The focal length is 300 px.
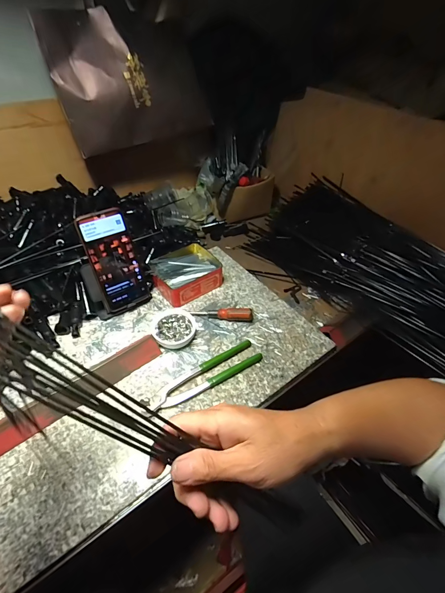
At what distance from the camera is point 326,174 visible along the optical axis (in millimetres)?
776

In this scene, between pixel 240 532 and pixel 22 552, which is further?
pixel 240 532

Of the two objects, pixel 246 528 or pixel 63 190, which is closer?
pixel 246 528

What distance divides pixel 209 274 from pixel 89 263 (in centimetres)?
21.8

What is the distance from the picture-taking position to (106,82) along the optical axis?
1.818ft

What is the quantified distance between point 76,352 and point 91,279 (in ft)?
0.407

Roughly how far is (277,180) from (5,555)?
0.948 metres

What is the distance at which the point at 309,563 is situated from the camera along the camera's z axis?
42.5 cm

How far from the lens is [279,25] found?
0.687 metres

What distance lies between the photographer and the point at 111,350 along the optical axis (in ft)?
1.672

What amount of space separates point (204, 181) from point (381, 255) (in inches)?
18.13

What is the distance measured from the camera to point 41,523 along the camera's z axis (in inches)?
13.53

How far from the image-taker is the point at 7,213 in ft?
1.979

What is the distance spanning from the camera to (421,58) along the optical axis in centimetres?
74.1

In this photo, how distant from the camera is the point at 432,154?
1.901 feet

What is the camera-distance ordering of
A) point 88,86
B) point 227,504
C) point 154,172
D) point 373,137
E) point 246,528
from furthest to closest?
point 154,172, point 373,137, point 88,86, point 246,528, point 227,504

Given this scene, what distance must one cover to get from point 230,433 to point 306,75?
81.2 centimetres

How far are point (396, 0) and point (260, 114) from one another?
43.3 cm

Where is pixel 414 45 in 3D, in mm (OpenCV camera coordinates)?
(473, -618, 748)

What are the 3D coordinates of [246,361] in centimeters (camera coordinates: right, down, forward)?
(4.0, 10.6, 49.7)

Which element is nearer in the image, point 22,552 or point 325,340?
point 22,552

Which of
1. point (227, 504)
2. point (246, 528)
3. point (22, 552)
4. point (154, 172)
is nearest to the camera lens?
point (227, 504)

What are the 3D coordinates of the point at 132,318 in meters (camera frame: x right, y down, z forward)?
(-0.167, 0.040, 0.563)
